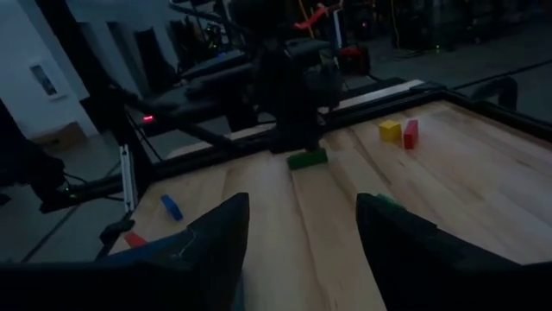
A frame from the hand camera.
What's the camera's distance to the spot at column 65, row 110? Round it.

16 feet

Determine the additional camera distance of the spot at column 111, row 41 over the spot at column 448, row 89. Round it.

13 feet

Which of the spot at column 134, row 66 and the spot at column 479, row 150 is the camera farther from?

the spot at column 134, row 66

